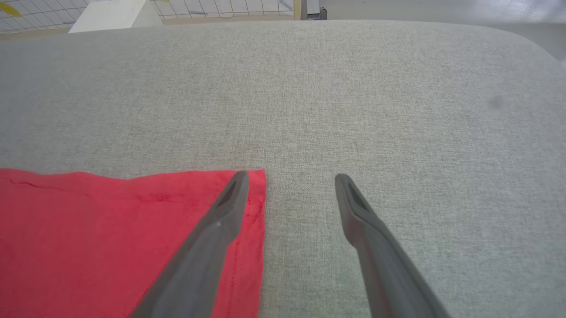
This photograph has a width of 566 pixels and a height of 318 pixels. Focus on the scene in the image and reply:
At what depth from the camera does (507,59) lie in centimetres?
20.8

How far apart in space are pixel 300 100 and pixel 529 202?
7.08 inches

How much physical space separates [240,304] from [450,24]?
13.37 inches

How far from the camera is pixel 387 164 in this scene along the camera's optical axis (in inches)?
6.15

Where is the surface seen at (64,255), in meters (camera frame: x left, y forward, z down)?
(0.146, 0.139, 0.065)

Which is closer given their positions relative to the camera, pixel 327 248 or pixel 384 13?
pixel 327 248

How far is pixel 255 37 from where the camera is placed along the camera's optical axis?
0.775 feet

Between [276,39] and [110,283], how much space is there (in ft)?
0.815

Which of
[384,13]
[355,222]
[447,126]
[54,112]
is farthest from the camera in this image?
[384,13]

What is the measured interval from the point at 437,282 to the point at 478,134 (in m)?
0.118

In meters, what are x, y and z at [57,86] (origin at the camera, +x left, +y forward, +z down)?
(0.231, 0.212, -0.073)

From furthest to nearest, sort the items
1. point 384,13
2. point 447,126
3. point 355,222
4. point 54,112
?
point 384,13, point 54,112, point 447,126, point 355,222

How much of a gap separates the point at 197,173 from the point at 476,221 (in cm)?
18.9

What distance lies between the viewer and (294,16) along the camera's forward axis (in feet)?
2.315

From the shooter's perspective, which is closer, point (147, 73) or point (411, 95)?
point (411, 95)

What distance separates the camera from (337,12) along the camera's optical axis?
2.642 ft

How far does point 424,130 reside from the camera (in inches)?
6.61

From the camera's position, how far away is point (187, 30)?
252 millimetres

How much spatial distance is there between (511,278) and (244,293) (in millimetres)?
160

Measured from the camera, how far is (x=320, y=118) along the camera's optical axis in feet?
0.580

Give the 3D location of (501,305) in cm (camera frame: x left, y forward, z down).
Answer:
(-12.6, 11.9, 8.7)

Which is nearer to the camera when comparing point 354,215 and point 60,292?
point 354,215

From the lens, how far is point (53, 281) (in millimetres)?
133
